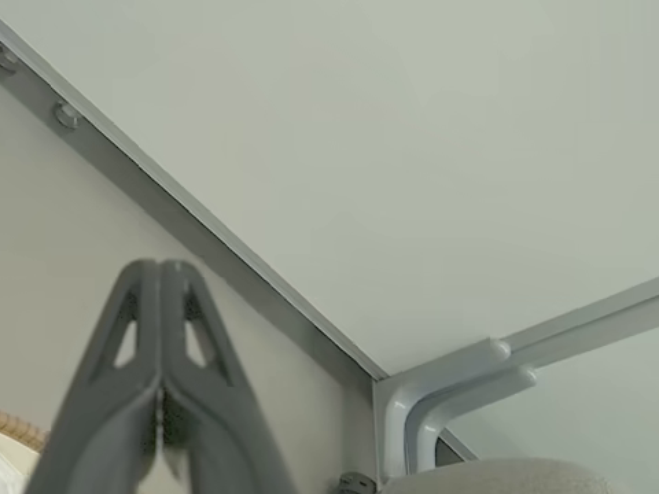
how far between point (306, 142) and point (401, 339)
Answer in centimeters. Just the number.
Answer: 32.6
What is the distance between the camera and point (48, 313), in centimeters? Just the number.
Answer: 61.6
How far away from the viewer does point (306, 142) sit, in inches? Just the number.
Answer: 28.6
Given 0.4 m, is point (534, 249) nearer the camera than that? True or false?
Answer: false
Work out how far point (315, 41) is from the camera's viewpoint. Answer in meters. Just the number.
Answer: 0.654
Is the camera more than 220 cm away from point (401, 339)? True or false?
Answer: false
